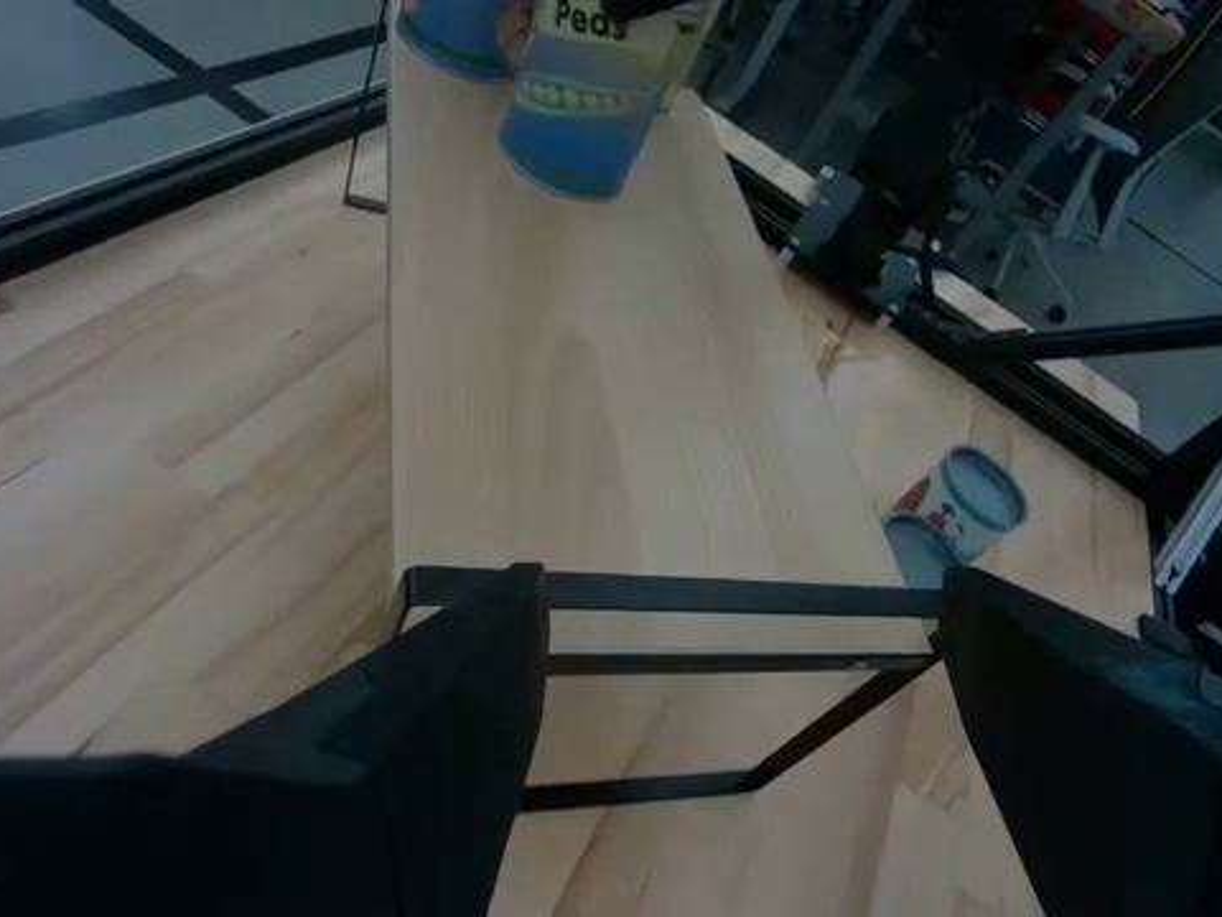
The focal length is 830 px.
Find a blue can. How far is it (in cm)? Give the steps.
Position in the image: (449, 47)
Opposite edges: (406, 40), (497, 40)
Size in pixels = 497 - 406 = 91 px
Real size ≈ 4.8 cm
Distance from the camera = focal length × real size / size in pixels = 830 × 4.8 / 91 = 43.8 cm
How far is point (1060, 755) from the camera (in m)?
0.080
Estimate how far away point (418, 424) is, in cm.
27.2
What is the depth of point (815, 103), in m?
3.140
